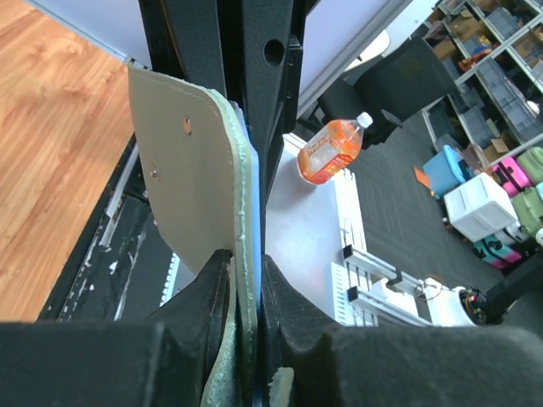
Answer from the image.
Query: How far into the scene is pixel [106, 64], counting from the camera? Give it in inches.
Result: 28.5
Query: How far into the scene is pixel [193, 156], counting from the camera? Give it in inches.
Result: 5.9
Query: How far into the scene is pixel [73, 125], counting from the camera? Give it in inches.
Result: 23.4
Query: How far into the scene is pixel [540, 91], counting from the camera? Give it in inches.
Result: 152.1
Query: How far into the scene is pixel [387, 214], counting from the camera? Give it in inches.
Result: 116.7
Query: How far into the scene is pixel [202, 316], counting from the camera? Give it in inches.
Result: 3.2
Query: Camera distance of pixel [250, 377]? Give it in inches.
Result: 4.2
